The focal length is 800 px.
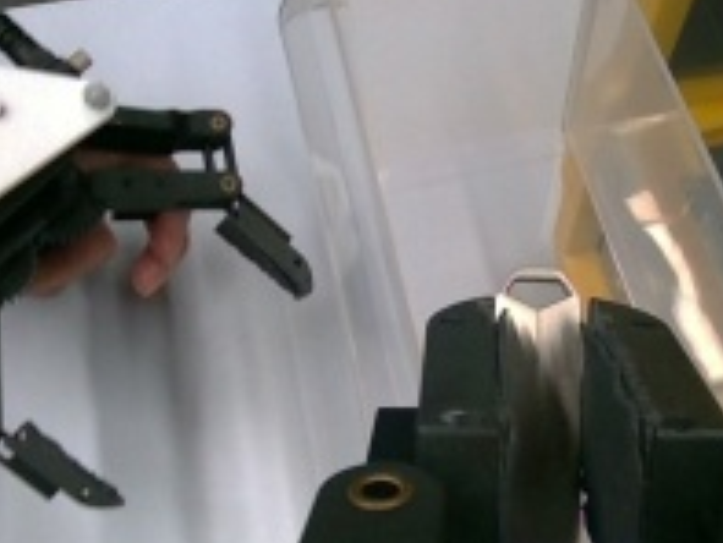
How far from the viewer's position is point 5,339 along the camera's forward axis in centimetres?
37.1

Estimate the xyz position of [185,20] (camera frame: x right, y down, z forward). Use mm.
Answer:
(-92, -134, 448)

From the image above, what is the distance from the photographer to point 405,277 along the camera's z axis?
1.214ft

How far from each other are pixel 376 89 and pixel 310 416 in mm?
165

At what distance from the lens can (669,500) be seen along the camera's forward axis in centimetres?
6.7

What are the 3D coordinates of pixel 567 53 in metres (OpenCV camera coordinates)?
(0.060, -0.063, 0.228)

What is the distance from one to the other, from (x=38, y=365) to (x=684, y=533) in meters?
0.342

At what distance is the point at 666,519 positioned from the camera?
2.64 inches

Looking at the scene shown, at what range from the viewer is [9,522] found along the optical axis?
33.3cm

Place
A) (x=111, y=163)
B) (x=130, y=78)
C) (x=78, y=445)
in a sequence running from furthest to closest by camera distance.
1. (x=130, y=78)
2. (x=78, y=445)
3. (x=111, y=163)

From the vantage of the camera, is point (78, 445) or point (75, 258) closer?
point (75, 258)

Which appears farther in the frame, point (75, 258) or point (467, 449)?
point (75, 258)

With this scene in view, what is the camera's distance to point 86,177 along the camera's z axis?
276mm

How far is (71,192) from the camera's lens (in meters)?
0.270

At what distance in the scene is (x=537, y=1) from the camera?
0.682 ft

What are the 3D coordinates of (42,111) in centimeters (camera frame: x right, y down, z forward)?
(-8.2, -4.1, 22.0)

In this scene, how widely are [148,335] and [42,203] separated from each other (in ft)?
0.373

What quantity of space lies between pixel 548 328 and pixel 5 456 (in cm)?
21.4

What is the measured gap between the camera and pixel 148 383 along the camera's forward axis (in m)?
0.357

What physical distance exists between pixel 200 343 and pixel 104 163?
10.6 centimetres

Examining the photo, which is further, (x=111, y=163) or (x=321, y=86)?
(x=111, y=163)

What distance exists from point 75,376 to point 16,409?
26mm

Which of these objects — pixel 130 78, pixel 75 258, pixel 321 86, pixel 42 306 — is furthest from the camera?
pixel 130 78
